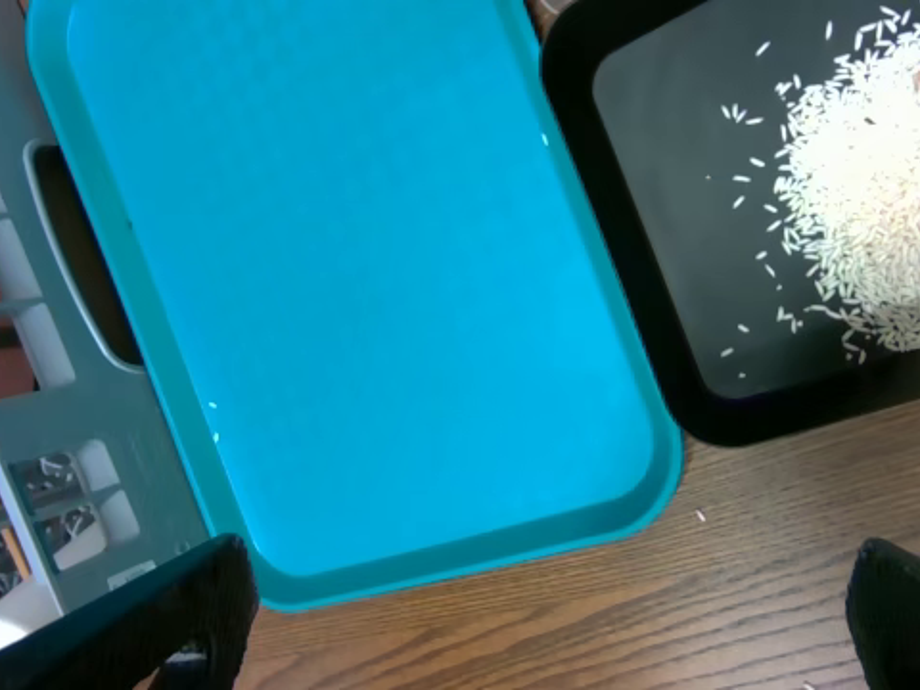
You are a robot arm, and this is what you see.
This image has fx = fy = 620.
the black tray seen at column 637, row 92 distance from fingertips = 23.3 cm.
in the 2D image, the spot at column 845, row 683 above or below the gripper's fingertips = Below.
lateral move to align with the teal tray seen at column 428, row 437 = 6.7 cm to the left.
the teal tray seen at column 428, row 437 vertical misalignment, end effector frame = 11.7 cm down.
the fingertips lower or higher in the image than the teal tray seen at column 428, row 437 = Lower.
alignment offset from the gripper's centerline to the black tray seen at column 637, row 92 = 3.8 cm to the right, 5.8 cm up.
